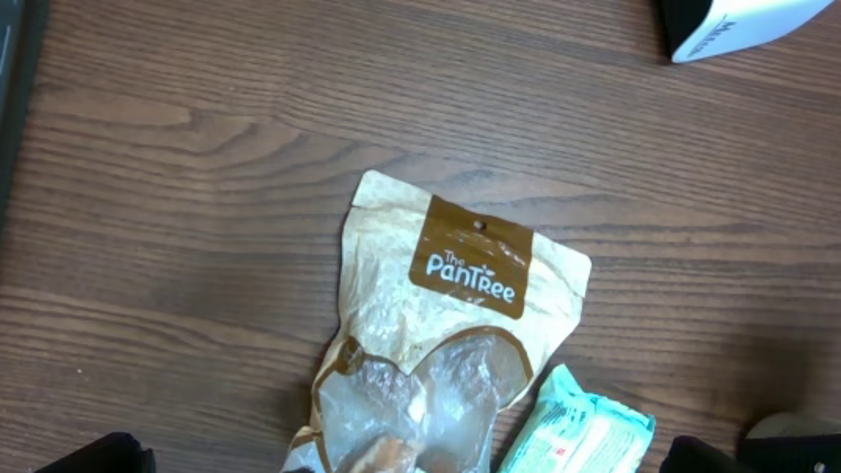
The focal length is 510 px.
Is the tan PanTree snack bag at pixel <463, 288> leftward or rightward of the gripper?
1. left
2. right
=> 2.
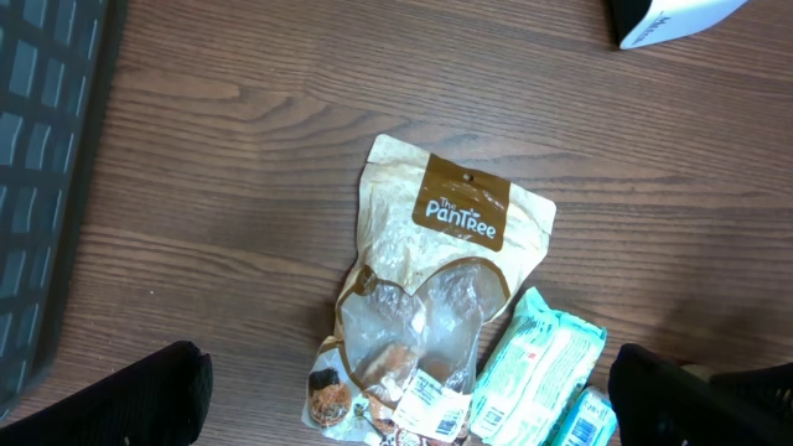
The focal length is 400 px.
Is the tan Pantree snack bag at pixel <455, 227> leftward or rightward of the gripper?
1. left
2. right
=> 2.
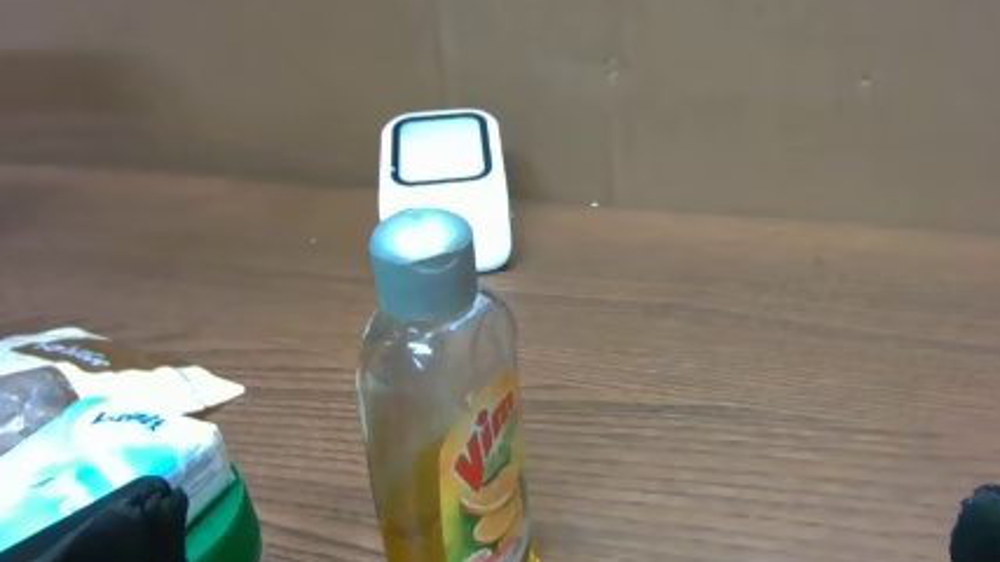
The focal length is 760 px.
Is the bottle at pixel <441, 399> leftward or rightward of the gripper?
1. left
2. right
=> 1.
